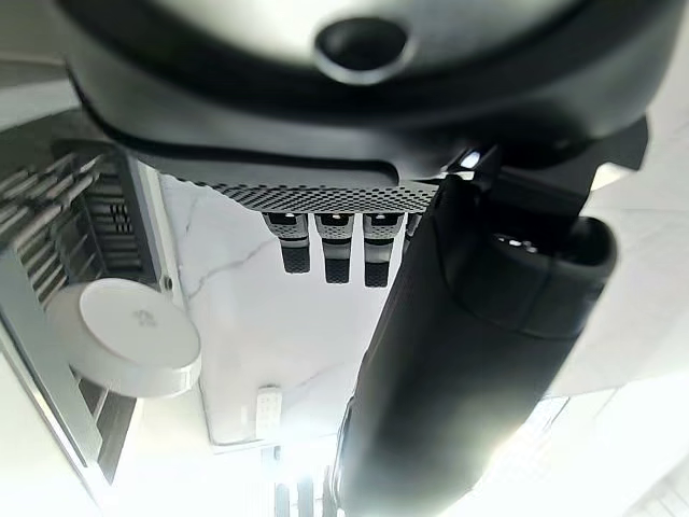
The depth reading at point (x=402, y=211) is 13 centimetres.
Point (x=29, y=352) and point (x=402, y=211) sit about 26 centimetres from each other.
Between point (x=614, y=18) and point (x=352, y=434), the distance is 9 centimetres.
